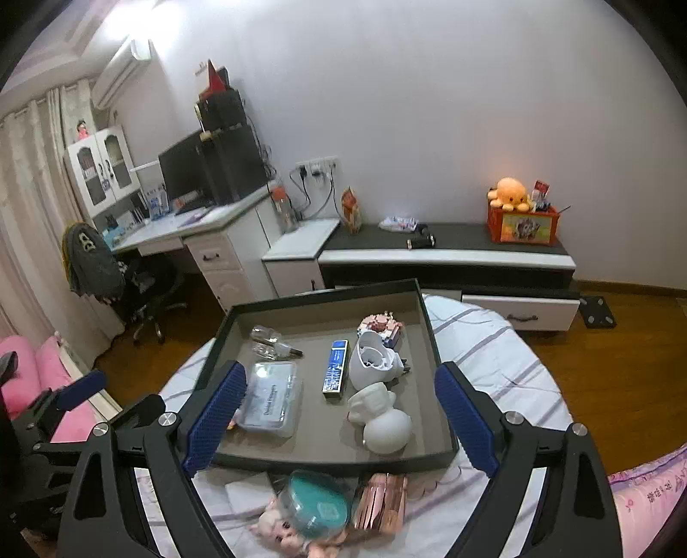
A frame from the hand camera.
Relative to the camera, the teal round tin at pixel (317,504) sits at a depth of 16 cm.
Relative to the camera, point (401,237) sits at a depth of 117 cm.
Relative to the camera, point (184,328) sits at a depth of 165 cm.
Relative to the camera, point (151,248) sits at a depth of 124 cm.
